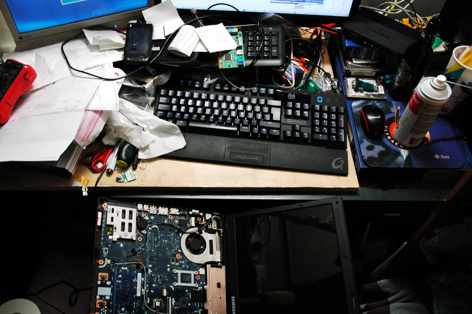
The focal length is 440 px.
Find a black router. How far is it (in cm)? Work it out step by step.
Pixel: (380, 32)
Edges: (346, 22), (412, 43)
Apparent span = √((412 - 346)² + (43 - 22)²) = 69 px
True span ≈ 16.4 cm
Depth = focal length · true span / apparent span = 440 · 16.4 / 69 = 104.6 cm
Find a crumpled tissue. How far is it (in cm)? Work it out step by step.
Pixel: (143, 131)
Edges: (109, 117), (183, 146)
Apparent span = √((183 - 109)² + (146 - 117)²) = 79 px
True span ≈ 17.3 cm
Depth = focal length · true span / apparent span = 440 · 17.3 / 79 = 96.4 cm
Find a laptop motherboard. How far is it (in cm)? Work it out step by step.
Pixel: (157, 260)
Edges: (95, 252), (224, 269)
Apparent span = √((224 - 95)² + (269 - 252)²) = 130 px
True span ≈ 26.0 cm
Depth = focal length · true span / apparent span = 440 · 26.0 / 130 = 88.0 cm
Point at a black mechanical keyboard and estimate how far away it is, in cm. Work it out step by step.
Pixel: (257, 126)
Edges: (155, 110), (346, 140)
Apparent span = √((346 - 155)² + (140 - 110)²) = 193 px
True span ≈ 42.8 cm
Depth = focal length · true span / apparent span = 440 · 42.8 / 193 = 97.6 cm
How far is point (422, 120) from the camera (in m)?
0.875
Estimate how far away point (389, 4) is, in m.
1.183
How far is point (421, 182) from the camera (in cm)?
96.4
